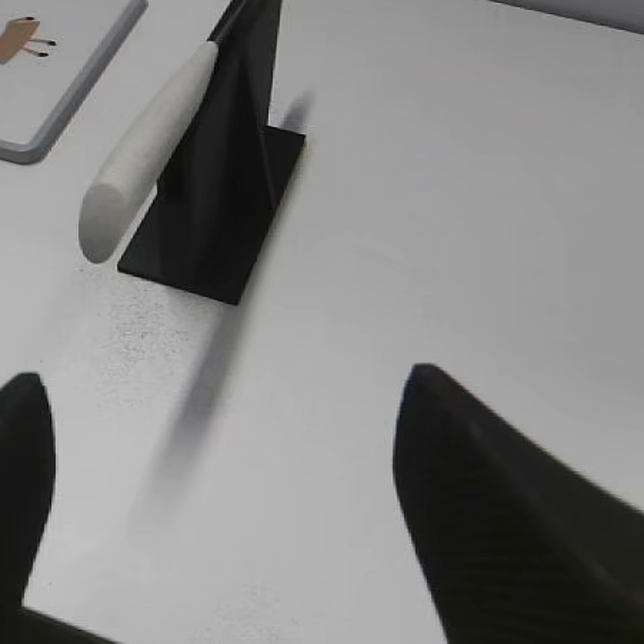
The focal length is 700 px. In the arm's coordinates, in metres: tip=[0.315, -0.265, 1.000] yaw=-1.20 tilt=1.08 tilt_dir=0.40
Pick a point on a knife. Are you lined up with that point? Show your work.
Knife: pixel (152, 150)
Where the gripper would land, going straight down: below the image
Gap right in the image ≈ -0.033 m
Gap up in the image ≈ 0.158 m
Image right, in the arm's axes = (cos(yaw), sin(yaw)) = (cos(-1.20), sin(-1.20)) = (0.362, -0.932)
Image up, in the arm's axes = (-sin(yaw), cos(yaw)) = (0.932, 0.362)
Move = gap right × image right + gap up × image up = -0.033 × (0.362, -0.932) + 0.158 × (0.932, 0.362) = (0.135, 0.088) m
New position = tip + move = (0.315, -0.265) + (0.135, 0.088) = (0.450, -0.177) m
Length of the move = √(0.135² + 0.088²) = 0.161 m
Lined up (within 0.02 m)? 0.161 ≥ 0.02, so no
